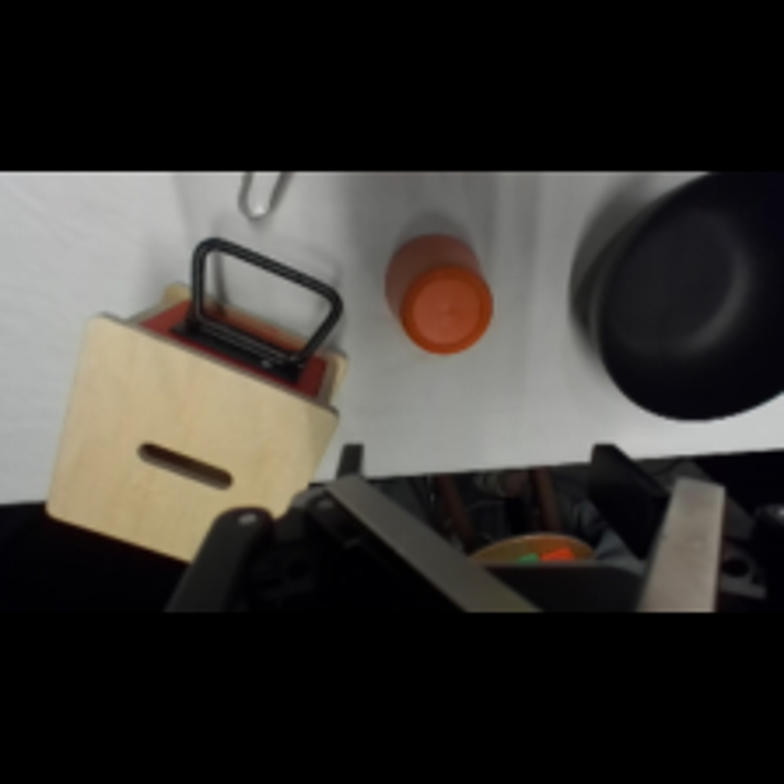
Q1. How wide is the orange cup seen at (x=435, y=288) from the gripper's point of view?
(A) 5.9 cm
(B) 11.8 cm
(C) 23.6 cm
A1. A

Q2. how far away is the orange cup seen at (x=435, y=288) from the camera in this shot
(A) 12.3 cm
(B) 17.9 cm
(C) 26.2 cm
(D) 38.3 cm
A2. C

